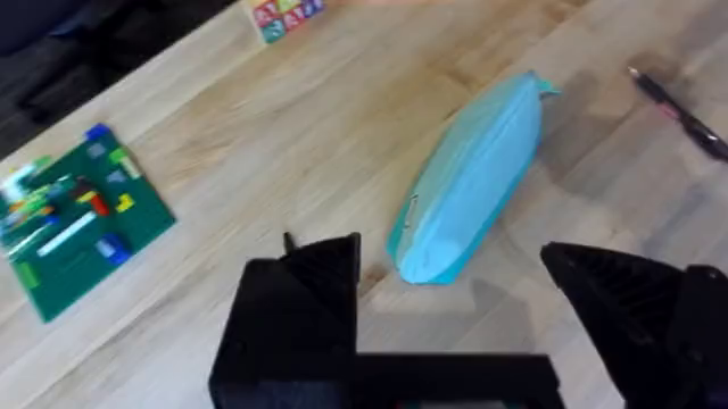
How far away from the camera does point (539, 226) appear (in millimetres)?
424

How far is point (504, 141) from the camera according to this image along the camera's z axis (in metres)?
0.361

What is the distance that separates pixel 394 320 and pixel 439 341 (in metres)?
0.047

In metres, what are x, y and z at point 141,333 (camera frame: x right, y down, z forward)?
(-0.220, 0.125, 0.415)

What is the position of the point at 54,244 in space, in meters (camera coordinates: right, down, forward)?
(-0.331, 0.039, 0.446)

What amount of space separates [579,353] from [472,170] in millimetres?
203

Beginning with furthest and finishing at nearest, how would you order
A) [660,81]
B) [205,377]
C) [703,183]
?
1. [660,81]
2. [703,183]
3. [205,377]

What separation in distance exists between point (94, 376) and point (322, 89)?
384mm

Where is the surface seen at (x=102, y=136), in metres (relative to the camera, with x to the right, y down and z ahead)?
(-0.302, -0.084, 0.485)

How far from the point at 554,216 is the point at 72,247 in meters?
0.511

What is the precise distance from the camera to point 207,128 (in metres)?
0.487

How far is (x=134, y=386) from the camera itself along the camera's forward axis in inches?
15.72

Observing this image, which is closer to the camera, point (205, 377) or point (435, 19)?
point (205, 377)

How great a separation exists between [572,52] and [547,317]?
308 millimetres

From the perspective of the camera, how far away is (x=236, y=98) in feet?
1.631

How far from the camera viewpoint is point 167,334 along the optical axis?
1.356 feet

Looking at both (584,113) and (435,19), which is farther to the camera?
(435,19)

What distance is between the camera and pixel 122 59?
5.013 feet

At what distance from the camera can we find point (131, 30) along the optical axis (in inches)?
62.14

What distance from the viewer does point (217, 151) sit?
0.476 meters

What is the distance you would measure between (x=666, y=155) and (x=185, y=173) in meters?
0.523

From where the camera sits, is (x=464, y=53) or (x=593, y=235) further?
(x=464, y=53)

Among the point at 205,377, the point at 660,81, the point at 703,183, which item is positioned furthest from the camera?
the point at 660,81
